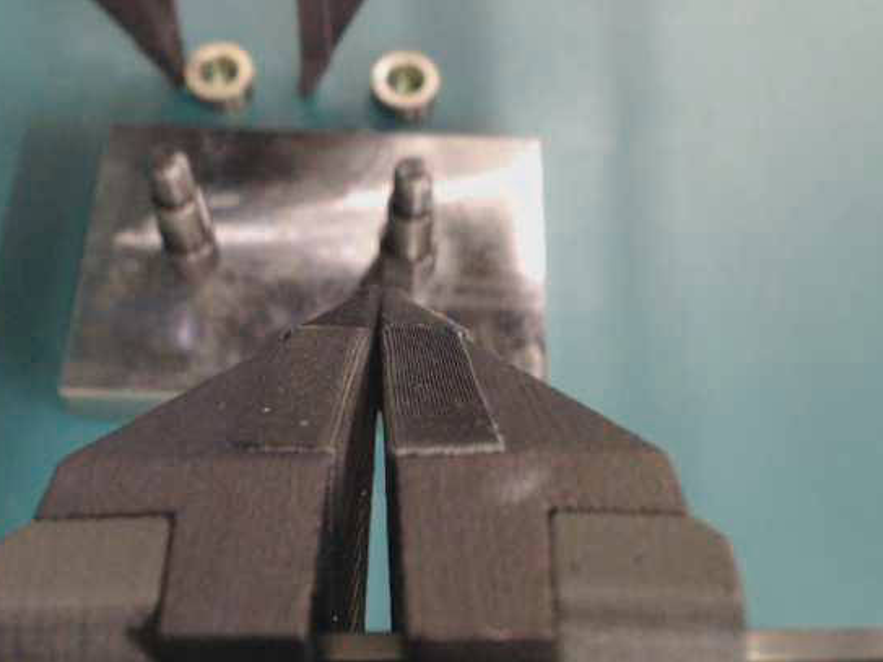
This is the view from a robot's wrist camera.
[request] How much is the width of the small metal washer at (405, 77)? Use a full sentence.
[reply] The width across the small metal washer at (405, 77) works out to 2.5cm.
